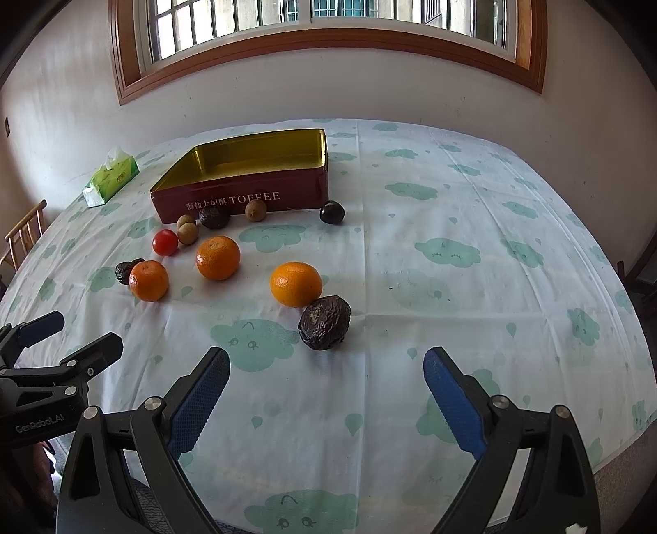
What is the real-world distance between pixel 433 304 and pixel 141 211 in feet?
1.43

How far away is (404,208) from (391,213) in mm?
23

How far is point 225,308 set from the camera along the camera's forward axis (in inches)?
7.82

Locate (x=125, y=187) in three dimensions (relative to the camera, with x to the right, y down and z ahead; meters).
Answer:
(-0.455, -0.206, 0.407)

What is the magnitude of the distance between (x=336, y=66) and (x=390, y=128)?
279mm

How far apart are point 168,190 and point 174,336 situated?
187 millimetres

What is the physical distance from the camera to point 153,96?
0.58m

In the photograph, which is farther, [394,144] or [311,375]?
[394,144]

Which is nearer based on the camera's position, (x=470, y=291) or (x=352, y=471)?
(x=352, y=471)

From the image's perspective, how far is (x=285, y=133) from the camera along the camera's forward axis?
1.209 feet

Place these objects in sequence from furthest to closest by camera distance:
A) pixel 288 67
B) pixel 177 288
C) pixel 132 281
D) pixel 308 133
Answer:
pixel 288 67
pixel 308 133
pixel 177 288
pixel 132 281

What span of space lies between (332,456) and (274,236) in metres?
0.21

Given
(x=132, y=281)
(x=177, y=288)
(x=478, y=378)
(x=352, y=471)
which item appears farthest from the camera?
(x=177, y=288)

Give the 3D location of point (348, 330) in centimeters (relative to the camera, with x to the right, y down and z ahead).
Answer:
(1.5, 3.8, 18.3)

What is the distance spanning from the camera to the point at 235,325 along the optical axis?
188 mm

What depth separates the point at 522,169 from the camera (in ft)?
1.40

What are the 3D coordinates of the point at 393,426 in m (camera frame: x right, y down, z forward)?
(0.041, 0.092, 0.135)

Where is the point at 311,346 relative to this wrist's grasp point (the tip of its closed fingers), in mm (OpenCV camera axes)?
(-12, 8, 34)

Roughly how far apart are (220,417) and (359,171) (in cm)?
35.4

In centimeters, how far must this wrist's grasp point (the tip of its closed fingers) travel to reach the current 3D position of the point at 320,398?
4.6

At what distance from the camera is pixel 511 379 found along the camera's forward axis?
5.73 inches

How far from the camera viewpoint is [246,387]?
0.507ft

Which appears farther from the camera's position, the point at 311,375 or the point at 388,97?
the point at 388,97

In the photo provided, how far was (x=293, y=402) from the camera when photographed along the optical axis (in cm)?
14.8

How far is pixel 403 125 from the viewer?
1.770ft

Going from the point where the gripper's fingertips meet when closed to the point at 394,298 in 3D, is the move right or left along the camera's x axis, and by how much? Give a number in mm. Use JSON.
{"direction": "right", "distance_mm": 53}

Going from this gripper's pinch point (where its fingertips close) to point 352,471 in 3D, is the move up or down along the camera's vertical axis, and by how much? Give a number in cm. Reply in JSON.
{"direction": "down", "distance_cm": 7.7}
